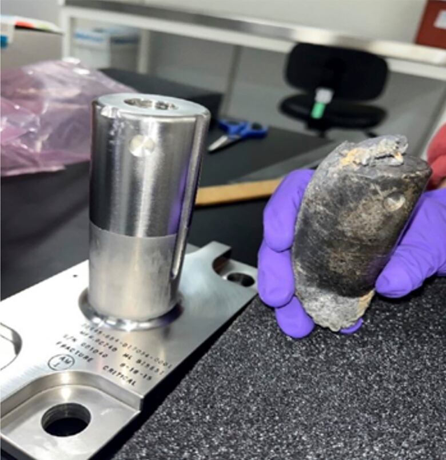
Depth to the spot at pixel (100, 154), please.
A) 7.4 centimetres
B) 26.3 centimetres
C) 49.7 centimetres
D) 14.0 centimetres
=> C
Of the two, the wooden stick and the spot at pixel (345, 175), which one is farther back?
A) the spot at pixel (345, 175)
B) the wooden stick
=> B
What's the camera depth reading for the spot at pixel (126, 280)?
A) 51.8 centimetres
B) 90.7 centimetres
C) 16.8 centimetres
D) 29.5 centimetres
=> A
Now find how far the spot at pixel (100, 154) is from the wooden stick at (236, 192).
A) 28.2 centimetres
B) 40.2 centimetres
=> A
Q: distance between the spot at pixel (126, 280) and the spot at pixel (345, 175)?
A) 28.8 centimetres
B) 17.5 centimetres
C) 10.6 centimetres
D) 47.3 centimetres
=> B
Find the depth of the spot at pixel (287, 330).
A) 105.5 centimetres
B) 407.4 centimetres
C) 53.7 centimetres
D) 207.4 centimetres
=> C
